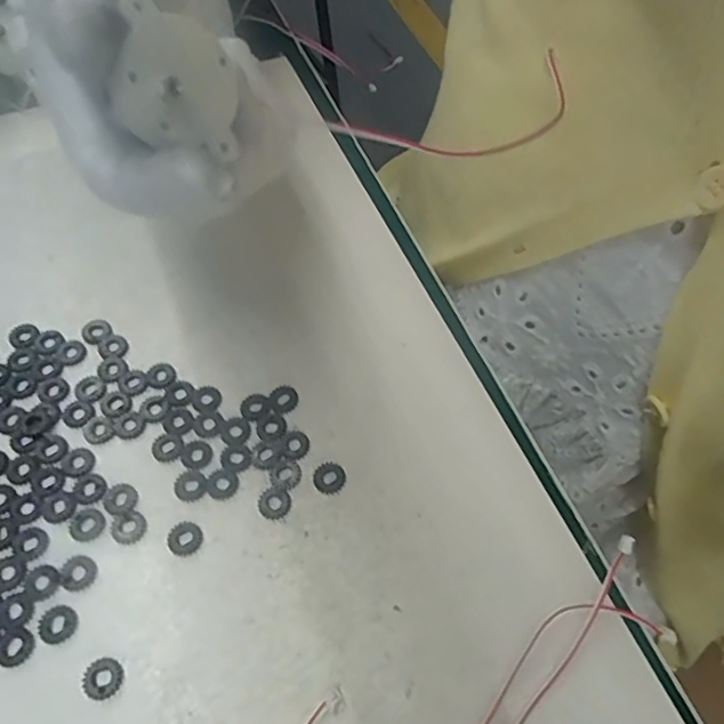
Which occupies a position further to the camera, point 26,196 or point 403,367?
point 26,196

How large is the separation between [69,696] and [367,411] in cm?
12.4

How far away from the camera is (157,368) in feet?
0.79

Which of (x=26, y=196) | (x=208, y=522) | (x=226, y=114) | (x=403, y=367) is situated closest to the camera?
(x=226, y=114)

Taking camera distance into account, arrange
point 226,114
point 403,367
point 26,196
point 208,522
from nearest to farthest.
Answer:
point 226,114 → point 208,522 → point 403,367 → point 26,196

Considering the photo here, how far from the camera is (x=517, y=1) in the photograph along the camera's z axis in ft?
0.73

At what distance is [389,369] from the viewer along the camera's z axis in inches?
9.56

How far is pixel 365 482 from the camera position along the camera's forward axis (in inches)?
8.54

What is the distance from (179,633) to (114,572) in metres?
0.03

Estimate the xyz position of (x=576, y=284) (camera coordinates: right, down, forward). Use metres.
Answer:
(0.082, -0.030, 0.247)

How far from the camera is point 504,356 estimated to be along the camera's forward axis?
286mm

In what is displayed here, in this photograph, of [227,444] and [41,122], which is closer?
[227,444]

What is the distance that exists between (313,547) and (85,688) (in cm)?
7.5

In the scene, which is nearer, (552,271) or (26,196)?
(552,271)

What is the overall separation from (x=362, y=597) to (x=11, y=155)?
0.25m

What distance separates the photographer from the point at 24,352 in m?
0.24

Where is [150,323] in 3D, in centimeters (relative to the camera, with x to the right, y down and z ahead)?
(-8.3, -1.5, 25.1)

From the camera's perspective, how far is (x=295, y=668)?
0.19 m

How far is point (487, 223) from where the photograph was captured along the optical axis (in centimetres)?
26.3

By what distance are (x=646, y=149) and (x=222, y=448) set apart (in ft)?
0.56

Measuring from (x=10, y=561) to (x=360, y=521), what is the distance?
0.11 m

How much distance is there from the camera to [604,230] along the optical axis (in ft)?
0.73

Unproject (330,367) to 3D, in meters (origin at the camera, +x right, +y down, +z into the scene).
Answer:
(-0.012, 0.002, 0.241)
